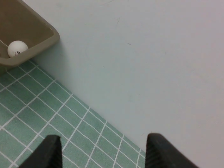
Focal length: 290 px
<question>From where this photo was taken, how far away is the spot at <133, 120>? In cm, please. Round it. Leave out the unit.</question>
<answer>61</answer>
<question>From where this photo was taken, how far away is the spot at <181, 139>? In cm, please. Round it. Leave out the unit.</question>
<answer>60</answer>
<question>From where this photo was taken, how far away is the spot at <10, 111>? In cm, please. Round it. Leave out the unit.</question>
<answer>45</answer>
